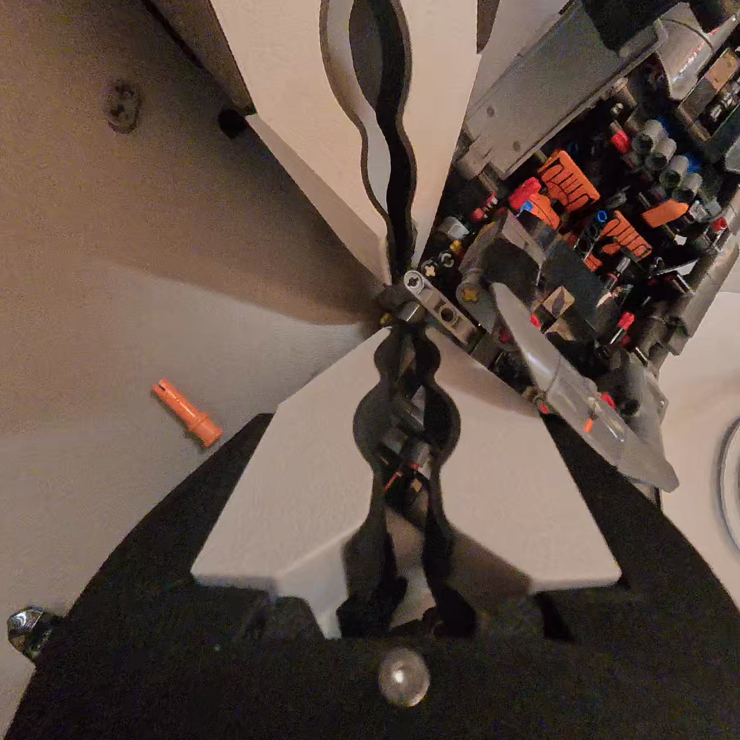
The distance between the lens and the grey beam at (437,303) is 14.4 cm.
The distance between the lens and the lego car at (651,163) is 15.0 cm.
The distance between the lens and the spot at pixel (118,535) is 13.6 cm.
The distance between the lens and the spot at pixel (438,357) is 11.3 cm.
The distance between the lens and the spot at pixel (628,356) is 12.7 cm.
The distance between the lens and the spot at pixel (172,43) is 15.3 cm.
